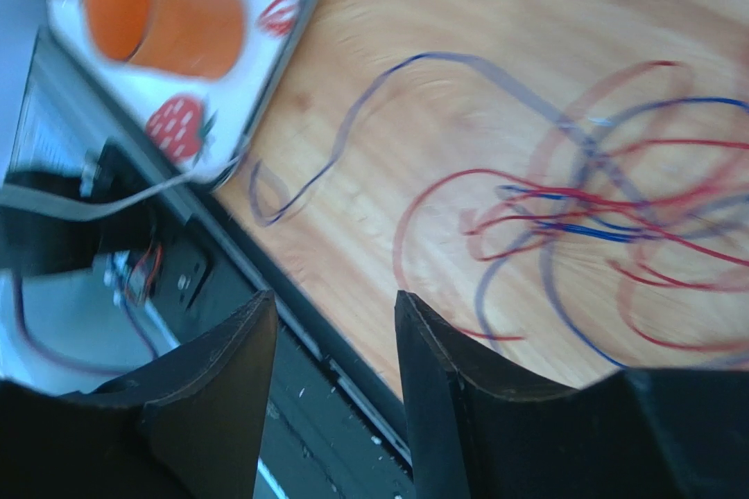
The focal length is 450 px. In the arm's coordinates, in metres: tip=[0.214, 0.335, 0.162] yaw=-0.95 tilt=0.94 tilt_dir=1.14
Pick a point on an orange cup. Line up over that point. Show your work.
Orange cup: at (176, 37)
Going straight down, the gripper lands at: (475, 253)
Error right in the picture: about -0.188 m
Error up in the picture: about 0.145 m
Picture right, in the arm's axes = (cos(yaw), sin(yaw)) = (cos(-0.95), sin(-0.95)) = (0.582, -0.813)
Picture up, in the arm's axes = (-sin(yaw), cos(yaw)) = (0.813, 0.582)
Move = error right * picture right + error up * picture up = -0.188 * (0.582, -0.813) + 0.145 * (0.813, 0.582) = (0.008, 0.237) m
New position = tip + move = (0.214, 0.335) + (0.008, 0.237) = (0.222, 0.572) m
Length of the move = sqrt(0.008^2 + 0.237^2) = 0.237 m
Lined up to begin with (within 0.02 m)? 0.237 >= 0.02, so no
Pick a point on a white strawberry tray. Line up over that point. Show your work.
White strawberry tray: at (197, 115)
Going straight down, the gripper lands at: (475, 253)
Error right in the picture: about -0.246 m
Error up in the picture: about 0.108 m
Picture right, in the arm's axes = (cos(yaw), sin(yaw)) = (cos(-0.95), sin(-0.95)) = (0.582, -0.813)
Picture up, in the arm's axes = (-sin(yaw), cos(yaw)) = (0.813, 0.582)
Move = error right * picture right + error up * picture up = -0.246 * (0.582, -0.813) + 0.108 * (0.813, 0.582) = (-0.055, 0.263) m
New position = tip + move = (0.214, 0.335) + (-0.055, 0.263) = (0.159, 0.598) m
Length of the move = sqrt((-0.055)^2 + 0.263^2) = 0.269 m
Lined up to begin with (within 0.02 m)? 0.269 >= 0.02, so no
